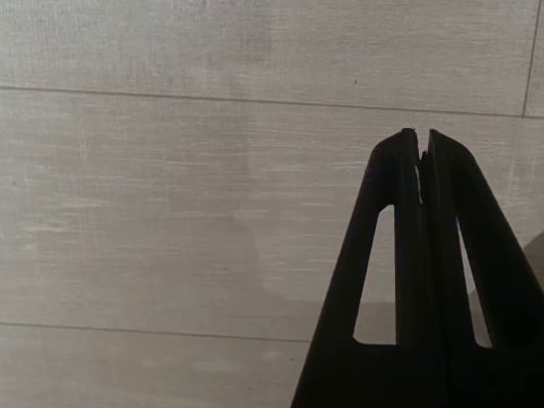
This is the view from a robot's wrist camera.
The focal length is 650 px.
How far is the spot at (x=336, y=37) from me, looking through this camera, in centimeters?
About 42.1 centimeters
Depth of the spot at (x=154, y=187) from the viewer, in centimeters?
About 48.8 centimeters
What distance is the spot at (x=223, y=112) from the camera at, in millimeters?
About 456 millimeters
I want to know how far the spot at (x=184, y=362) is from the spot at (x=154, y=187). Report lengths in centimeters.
About 15.8 centimeters
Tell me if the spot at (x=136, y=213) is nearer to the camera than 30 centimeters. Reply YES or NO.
NO
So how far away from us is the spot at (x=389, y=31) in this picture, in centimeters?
About 41.4 centimeters
